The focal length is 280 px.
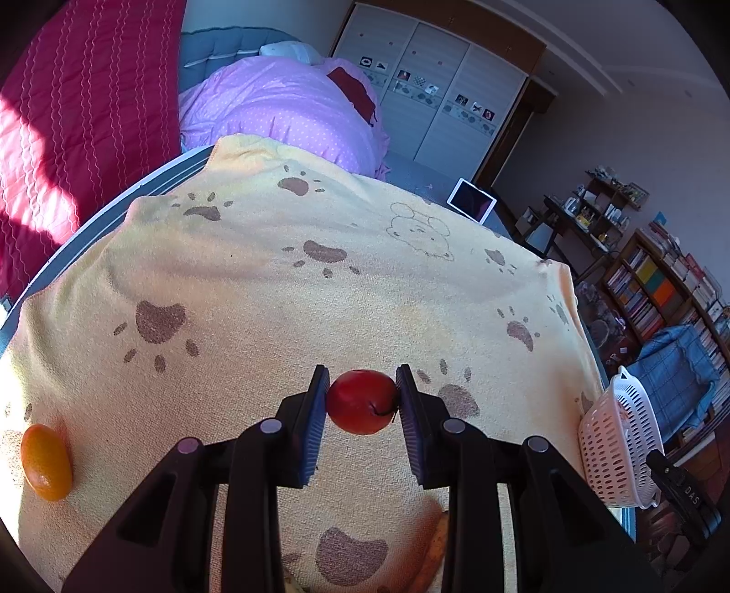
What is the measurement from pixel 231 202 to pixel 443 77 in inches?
145.54

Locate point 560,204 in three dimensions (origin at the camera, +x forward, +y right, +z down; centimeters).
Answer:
(236.6, 214.4, -105.2)

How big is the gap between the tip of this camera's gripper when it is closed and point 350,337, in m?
0.09

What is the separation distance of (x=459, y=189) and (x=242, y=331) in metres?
1.48

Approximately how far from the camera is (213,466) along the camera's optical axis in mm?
62

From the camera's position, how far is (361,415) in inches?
4.10

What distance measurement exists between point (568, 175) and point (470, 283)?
380.8 cm

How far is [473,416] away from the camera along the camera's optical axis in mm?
208

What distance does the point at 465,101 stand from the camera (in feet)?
8.91

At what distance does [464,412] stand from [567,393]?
18.1 cm

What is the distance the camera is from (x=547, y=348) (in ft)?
0.99

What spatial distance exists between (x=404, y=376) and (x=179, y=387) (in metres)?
0.14

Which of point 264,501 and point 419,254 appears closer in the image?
point 264,501

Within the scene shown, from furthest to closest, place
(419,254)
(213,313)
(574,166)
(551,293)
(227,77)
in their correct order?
(574,166), (227,77), (551,293), (419,254), (213,313)

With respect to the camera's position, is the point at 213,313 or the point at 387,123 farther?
the point at 387,123

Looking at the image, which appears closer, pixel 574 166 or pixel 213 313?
pixel 213 313

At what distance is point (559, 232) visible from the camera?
8.759ft

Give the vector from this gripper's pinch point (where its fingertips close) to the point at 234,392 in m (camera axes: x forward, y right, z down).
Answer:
(0.027, -0.080, 0.023)

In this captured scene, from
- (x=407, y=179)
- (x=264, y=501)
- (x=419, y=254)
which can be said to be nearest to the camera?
(x=264, y=501)

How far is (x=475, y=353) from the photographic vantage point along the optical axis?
25.4 cm

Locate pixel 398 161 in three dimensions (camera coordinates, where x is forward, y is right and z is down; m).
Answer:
(2.062, 0.287, -1.125)

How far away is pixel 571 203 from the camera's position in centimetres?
205.7

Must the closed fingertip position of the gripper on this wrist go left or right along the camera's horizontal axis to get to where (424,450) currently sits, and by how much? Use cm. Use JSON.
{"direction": "right", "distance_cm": 1.8}

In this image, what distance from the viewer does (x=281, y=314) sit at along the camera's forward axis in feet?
0.67

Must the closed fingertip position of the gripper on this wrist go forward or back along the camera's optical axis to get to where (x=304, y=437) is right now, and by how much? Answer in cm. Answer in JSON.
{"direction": "back", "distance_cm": 5.7}

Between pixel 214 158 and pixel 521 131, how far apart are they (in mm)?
5938

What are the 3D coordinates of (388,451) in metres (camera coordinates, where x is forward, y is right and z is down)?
(0.167, 0.018, 0.100)
